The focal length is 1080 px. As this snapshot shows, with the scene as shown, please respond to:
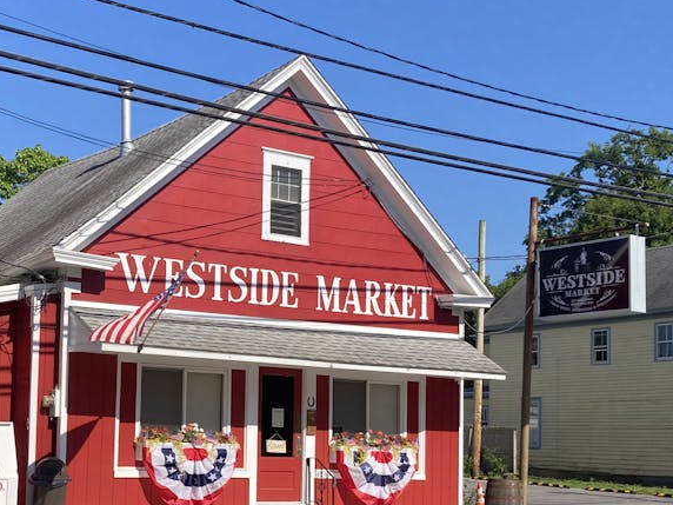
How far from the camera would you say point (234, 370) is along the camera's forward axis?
17.3m

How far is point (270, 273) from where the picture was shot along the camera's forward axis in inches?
718

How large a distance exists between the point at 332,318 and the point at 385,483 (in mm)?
2967

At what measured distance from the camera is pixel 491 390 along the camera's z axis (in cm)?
4248

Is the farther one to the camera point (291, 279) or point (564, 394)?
point (564, 394)

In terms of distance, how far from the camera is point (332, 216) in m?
19.2

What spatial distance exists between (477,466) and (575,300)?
4.07m

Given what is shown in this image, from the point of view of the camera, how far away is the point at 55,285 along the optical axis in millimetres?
15958

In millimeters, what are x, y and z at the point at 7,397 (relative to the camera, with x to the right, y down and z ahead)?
(-5058, 2212, 16121)

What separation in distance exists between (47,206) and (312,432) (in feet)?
24.9

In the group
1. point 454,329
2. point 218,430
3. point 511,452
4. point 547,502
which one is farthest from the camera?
point 511,452

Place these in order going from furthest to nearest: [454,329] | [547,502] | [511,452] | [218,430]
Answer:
[511,452] → [547,502] → [454,329] → [218,430]

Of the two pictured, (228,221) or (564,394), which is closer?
(228,221)

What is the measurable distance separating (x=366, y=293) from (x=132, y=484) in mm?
5608

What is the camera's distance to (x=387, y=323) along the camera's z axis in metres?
19.6

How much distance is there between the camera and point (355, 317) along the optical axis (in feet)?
62.9

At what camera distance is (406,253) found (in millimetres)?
20032

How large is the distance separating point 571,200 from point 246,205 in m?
49.1

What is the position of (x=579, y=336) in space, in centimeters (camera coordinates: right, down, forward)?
(827, 294, 3853)

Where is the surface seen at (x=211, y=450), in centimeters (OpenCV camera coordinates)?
(-195, 309, 1665)

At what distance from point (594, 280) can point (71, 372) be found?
10.0 m

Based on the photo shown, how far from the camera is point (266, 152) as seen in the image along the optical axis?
60.7ft
